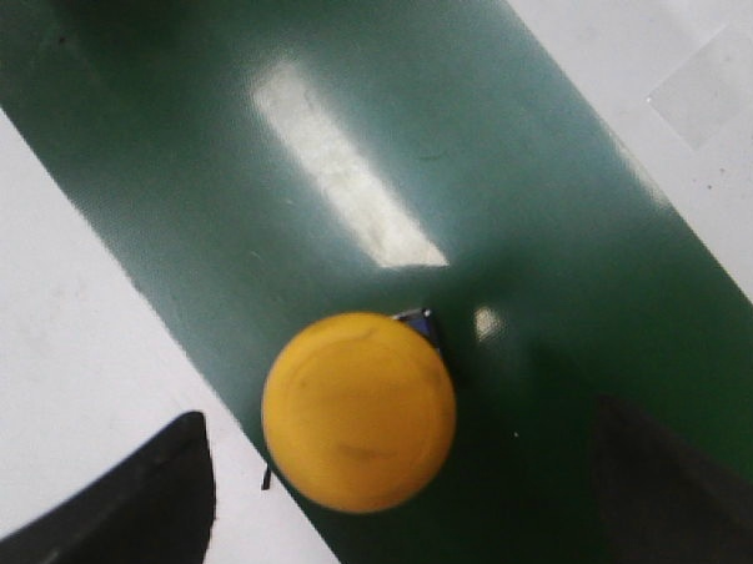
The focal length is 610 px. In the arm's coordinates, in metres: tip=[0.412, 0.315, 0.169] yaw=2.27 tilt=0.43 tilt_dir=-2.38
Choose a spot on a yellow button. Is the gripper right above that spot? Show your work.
Yellow button: at (359, 406)
Going straight down, the gripper lands at: (411, 451)
Error right in the picture ≈ -0.010 m
Error up in the picture ≈ 0.008 m
Picture right, in the arm's axes = (cos(yaw), sin(yaw)) = (cos(2.27), sin(2.27)) = (-0.644, 0.765)
Picture up, in the arm's axes = (-sin(yaw), cos(yaw)) = (-0.765, -0.644)
Move = error right × picture right + error up × picture up = -0.010 × (-0.644, 0.765) + 0.008 × (-0.765, -0.644) = (0.000, -0.013) m
Target = tip + move = (0.412, 0.315) + (0.000, -0.013) = (0.412, 0.302) m
Distance to move = √(0.000² + (-0.013)²) = 0.013 m
Lined up (within 0.02 m)? 0.013 < 0.02, so yes
